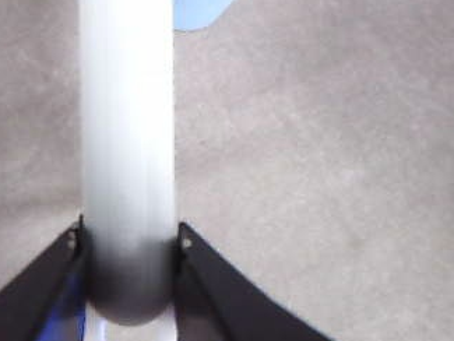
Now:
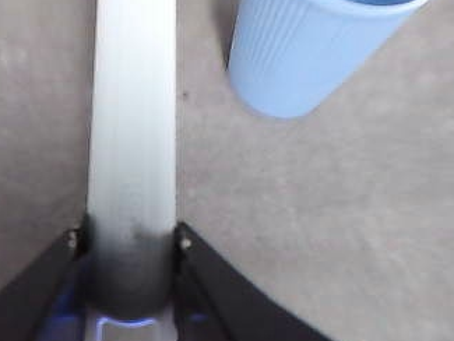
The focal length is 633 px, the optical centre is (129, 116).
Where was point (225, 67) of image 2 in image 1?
out of view
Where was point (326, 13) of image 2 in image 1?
out of view
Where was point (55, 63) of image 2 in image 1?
out of view
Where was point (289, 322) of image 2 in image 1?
on the gripper
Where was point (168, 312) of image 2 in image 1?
moved
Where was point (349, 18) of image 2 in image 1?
out of view
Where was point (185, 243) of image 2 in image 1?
on the gripper
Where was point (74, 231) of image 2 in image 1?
on the gripper
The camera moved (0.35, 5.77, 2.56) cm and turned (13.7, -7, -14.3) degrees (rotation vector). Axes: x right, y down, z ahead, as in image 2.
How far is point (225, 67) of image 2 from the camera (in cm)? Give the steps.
Match in image 1: out of view, so can't triangulate
Depth by eye ≈ 37.4 cm
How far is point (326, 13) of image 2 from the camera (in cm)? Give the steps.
Match in image 1: out of view, so can't triangulate
Depth by eye ≈ 26.0 cm
